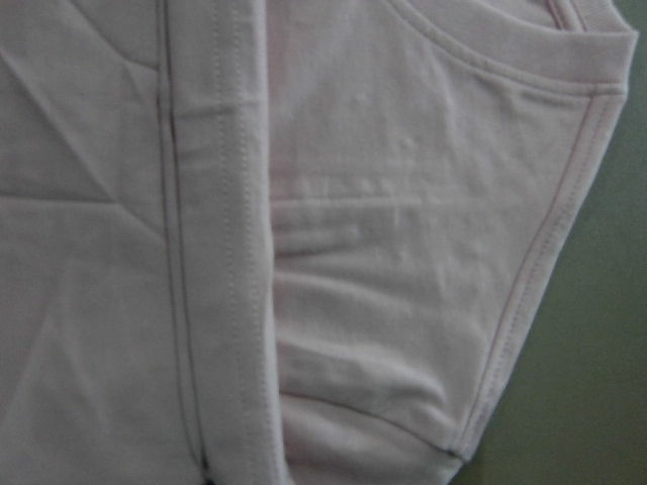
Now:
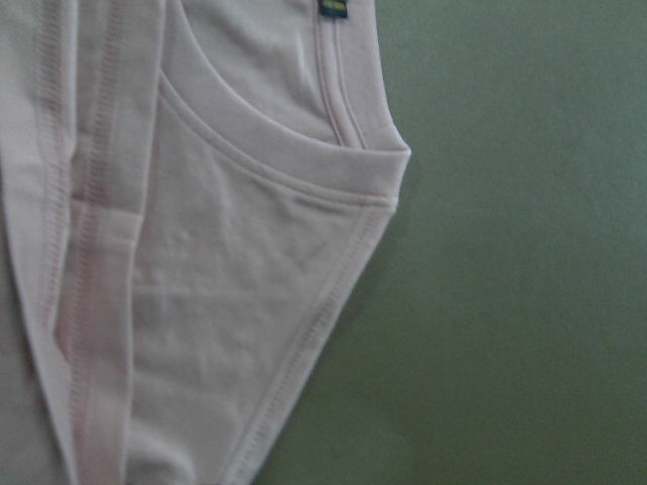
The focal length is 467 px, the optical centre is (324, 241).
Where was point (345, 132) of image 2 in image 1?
[566, 17]
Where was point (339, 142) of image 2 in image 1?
[560, 28]
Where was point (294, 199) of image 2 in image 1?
[521, 94]
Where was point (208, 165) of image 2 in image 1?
[427, 61]
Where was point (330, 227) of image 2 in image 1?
[558, 123]
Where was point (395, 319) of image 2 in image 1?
[631, 221]
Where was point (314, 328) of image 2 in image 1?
[551, 235]
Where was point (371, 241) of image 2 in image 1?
[603, 136]
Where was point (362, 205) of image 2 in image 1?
[591, 95]
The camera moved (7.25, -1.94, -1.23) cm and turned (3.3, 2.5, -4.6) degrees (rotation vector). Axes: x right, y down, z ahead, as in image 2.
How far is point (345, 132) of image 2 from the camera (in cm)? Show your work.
Same point in image 1: (566, 17)
Lens distortion: small
Without the rotation = (566, 17) rotated by (-3.3, -2.5, 4.6) degrees = (551, 72)
Shift in x = 551 - 345 = 206 px
Pixels from centre = 551 - 324 = 227 px
Depth = (focal length · move right - pixels from centre · move ahead) / shift = (467 · 7.25 - 227 · (-1.23)) / 206 = (3385.75 - (-279.21)) / 206 = 3664.96 / 206 = 17.8 cm
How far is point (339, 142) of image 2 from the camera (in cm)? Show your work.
Same point in image 1: (560, 28)
Lens distortion: small
Without the rotation = (560, 28) rotated by (-3.3, -2.5, 4.6) degrees = (544, 81)
Shift in x = 544 - 339 = 205 px
Pixels from centre = 544 - 324 = 220 px
Depth = (focal length · move right - pixels from centre · move ahead) / shift = (467 · 7.25 - 220 · (-1.23)) / 205 = (3385.75 - (-270.6)) / 205 = 3656.35 / 205 = 17.8 cm
